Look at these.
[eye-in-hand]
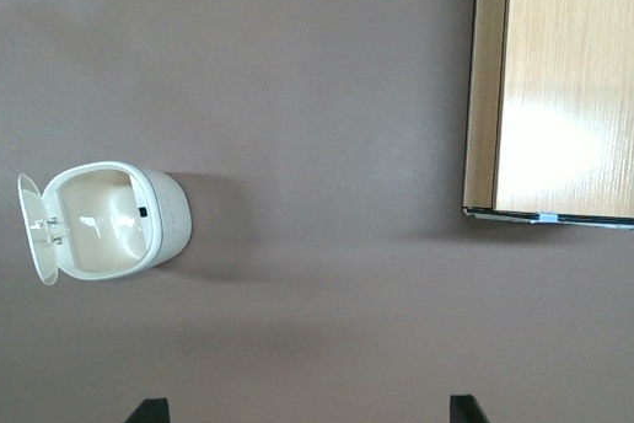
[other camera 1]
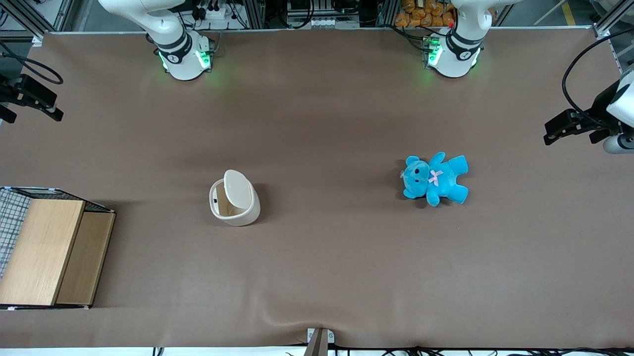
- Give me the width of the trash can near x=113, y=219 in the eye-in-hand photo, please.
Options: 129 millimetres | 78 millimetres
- 129 millimetres
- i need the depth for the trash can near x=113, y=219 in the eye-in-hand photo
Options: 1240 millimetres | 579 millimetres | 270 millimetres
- 579 millimetres
